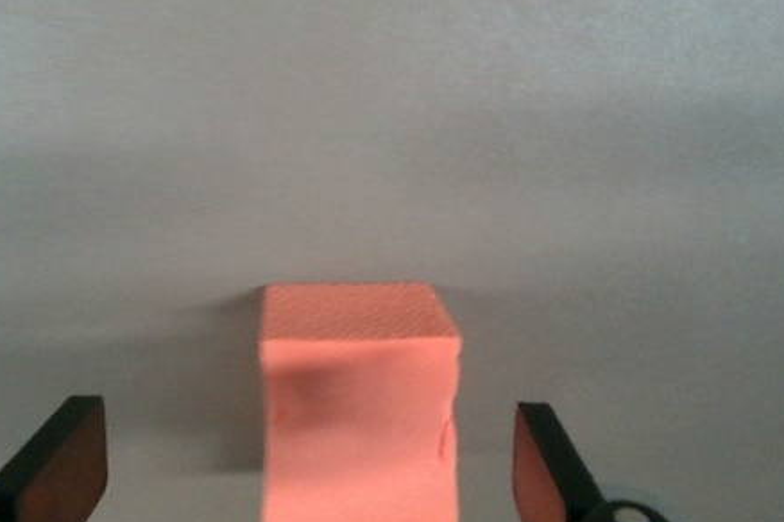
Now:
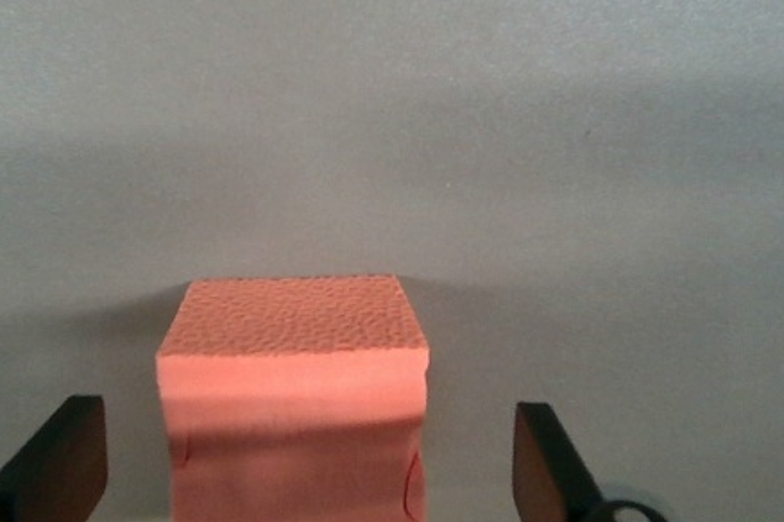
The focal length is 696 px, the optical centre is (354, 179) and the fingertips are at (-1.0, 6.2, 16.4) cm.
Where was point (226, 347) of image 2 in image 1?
[309, 335]
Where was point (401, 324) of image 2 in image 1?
[438, 320]
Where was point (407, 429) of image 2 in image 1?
[442, 401]
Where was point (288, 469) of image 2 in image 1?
[354, 431]
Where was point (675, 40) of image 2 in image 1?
[677, 54]
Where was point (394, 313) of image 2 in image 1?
[432, 312]
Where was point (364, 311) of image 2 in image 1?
[408, 310]
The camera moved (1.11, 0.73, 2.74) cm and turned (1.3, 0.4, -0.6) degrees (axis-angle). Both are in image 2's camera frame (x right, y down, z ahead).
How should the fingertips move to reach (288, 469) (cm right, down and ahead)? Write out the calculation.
Match in image 1: (354, 431)
Lens distortion: small
With the camera's turn undone = (354, 431) rotated by (-1.3, -0.4, 0.6) degrees = (346, 449)
Parallax in x = 346 − 288 = 58 px
Pixels from centre = 346 − 354 = -8 px
Depth = (focal length × move right − pixels from centre × move ahead) ÷ parallax = (696 × 1.11 − (-8) × 2.74) ÷ 58 = (772.56 − (-21.92)) ÷ 58 = 794.48 ÷ 58 = 13.7 cm
Right of the camera = (x − centre x) × depth ÷ focal length = (288 − 354) × 13.7 ÷ 696 = -1.3 cm
Down from the camera = (y − centre y) × depth ÷ focal length = (469 − 179) × 13.7 ÷ 696 = 5.7 cm
Offset = (right, down, depth) − fingertips = (-1.3, 5.7, 13.7) − (-1.0, 6.2, 16.4) = (-0.3, -0.5, -2.7) cm
Between the fingers? maybe
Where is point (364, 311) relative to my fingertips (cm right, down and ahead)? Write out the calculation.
Match in image 1: (408, 310)
Lens distortion: small
With the camera's turn undone = (408, 310) rotated by (-1.3, -0.4, 0.6) degrees = (402, 327)
Parallax in x = 402 − 364 = 38 px
Pixels from centre = 402 − 354 = 48 px
Depth = (focal length × move right − pixels from centre × move ahead) ÷ parallax = (696 × 1.11 − 48 × 2.74) ÷ 38 = (772.56 − 131.52) ÷ 38 = 641.04 ÷ 38 = 16.9 cm
Right of the camera = (x − centre x) × depth ÷ focal length = (364 − 354) × 16.9 ÷ 696 = 0.2 cm
Down from the camera = (y − centre y) × depth ÷ focal length = (311 − 179) × 16.9 ÷ 696 = 3.2 cm
Offset = (right, down, depth) − fingertips = (0.2, 3.2, 16.9) − (-1.0, 6.2, 16.4) = (1.2, -3.0, 0.5) cm
Between the fingers? no
